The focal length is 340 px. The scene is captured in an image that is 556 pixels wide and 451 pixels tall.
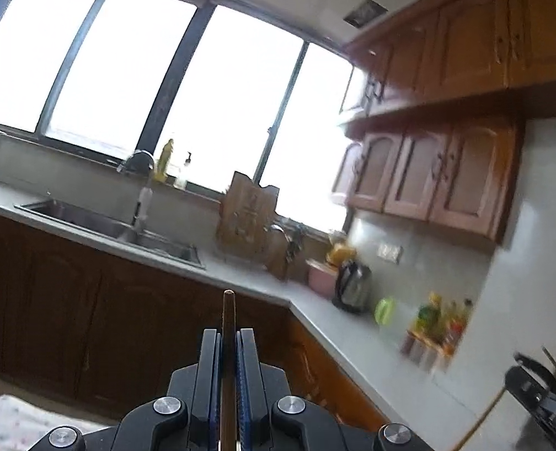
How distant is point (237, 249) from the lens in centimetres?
161.8

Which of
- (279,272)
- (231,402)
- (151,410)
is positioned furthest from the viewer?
(279,272)

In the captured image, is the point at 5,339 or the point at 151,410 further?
the point at 5,339

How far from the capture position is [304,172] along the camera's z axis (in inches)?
70.91

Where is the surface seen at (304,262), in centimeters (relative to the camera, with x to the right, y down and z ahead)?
(12.1, 16.9, 159.7)

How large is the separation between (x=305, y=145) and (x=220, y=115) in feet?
1.504

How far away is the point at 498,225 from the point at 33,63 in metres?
2.247

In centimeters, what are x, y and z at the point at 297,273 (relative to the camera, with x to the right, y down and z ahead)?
(9.1, 21.9, 159.2)

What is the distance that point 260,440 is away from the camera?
69 mm

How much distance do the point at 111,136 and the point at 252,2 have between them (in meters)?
1.069

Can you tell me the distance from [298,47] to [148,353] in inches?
66.55

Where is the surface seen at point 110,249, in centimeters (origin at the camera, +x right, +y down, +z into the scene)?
(-52.3, 7.3, 101.5)

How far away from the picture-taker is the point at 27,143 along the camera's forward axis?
1.400 m

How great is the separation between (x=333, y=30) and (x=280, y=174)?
90.8cm

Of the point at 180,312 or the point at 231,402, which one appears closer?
the point at 231,402

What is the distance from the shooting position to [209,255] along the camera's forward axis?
1459 millimetres

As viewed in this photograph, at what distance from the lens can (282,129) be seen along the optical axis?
1766 mm

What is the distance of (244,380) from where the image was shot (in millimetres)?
90

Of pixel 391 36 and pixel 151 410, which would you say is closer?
pixel 151 410

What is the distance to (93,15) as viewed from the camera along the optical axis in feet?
4.970

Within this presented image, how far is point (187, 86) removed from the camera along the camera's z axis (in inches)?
65.58

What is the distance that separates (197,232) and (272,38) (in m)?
1.136

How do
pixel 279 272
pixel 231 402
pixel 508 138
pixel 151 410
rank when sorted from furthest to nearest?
pixel 279 272, pixel 508 138, pixel 231 402, pixel 151 410
